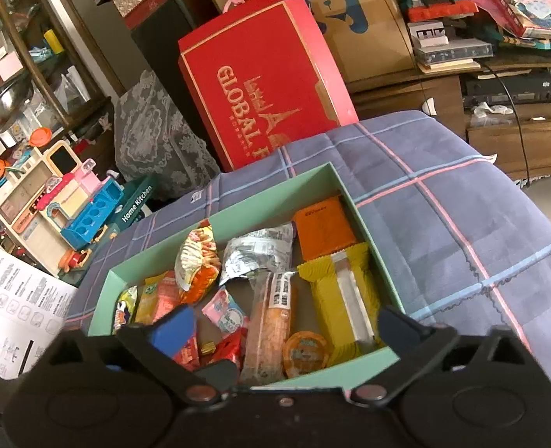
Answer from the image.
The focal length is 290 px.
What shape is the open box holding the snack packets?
It is a shallow rectangle with an open top.
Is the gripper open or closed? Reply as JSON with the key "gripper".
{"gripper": "open"}
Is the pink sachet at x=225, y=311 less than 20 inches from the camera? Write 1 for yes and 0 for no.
1
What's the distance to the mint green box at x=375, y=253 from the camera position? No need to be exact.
approximately 9 inches
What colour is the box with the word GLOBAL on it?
Red with gold lettering
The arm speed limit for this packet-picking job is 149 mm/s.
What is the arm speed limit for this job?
149 mm/s
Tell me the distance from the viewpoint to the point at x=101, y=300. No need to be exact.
approximately 15 inches
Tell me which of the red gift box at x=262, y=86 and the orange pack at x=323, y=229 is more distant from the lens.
the red gift box
